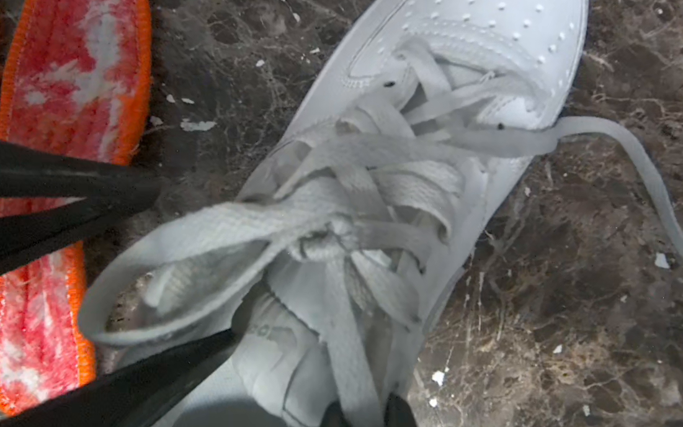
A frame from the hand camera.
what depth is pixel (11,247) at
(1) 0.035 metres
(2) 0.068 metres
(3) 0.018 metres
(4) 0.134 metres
(4)

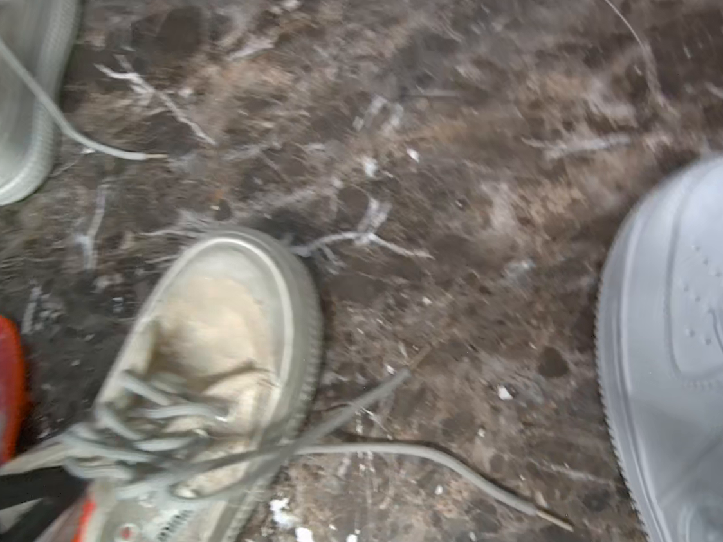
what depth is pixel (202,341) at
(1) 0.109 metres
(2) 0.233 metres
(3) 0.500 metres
(2)

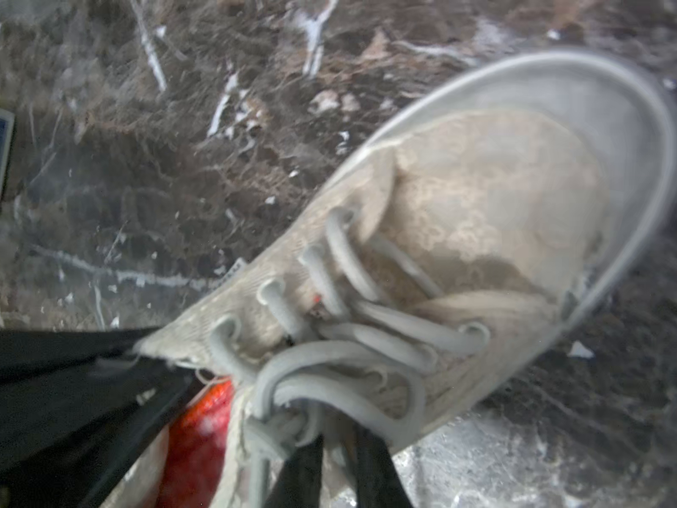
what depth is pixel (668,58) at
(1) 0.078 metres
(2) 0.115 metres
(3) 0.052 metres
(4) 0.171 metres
(2)

